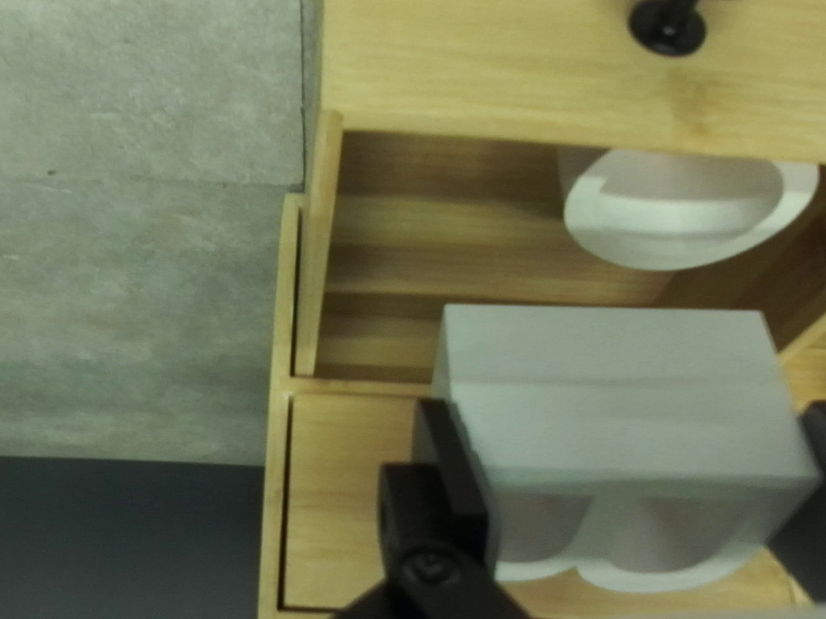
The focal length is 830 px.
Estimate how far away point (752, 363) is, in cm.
16.0
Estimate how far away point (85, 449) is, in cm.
57.2
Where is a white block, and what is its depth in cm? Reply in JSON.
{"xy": [624, 404], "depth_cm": 15.5}
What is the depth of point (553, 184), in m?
0.286
